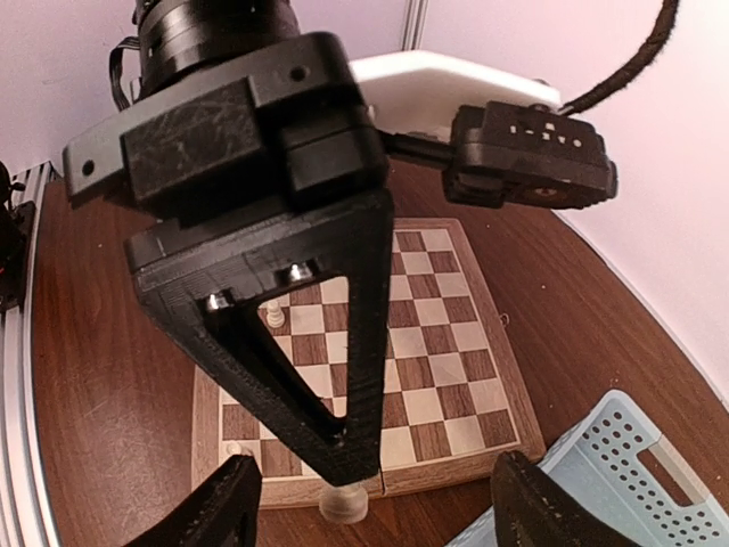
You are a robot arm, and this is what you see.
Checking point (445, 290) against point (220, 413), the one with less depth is point (220, 413).
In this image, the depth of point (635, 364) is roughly 37.7 centimeters.
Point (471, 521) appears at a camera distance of 26.3 centimeters.
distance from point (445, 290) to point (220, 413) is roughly 24.2 centimeters
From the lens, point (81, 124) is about 49.3 centimeters away.
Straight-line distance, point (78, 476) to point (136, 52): 58.2 centimeters.
